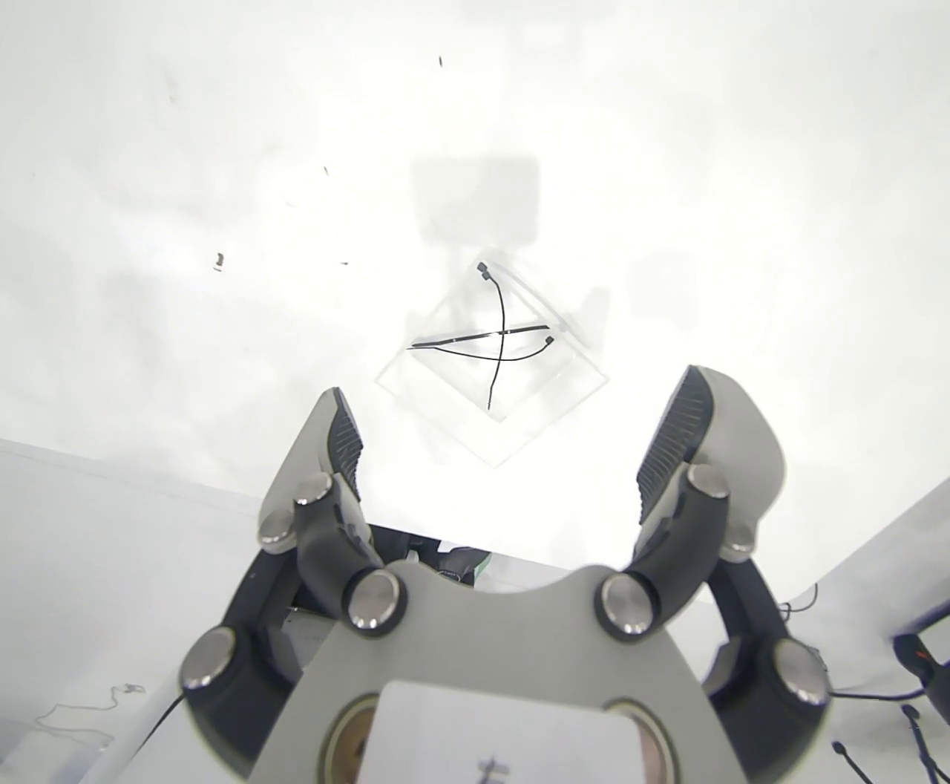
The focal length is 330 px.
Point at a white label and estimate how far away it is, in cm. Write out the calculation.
Position in the image: (430, 733)
Endpoints: (370, 732), (638, 732)
Span in the image = 638 - 370 = 268 px
Real span ≈ 3.5 cm
Distance from the camera = focal length * real span / span in the image = 330 * 3.5 / 268 = 4.3 cm
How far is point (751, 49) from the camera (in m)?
0.140
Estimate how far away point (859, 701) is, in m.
1.661
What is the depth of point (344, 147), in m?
0.166
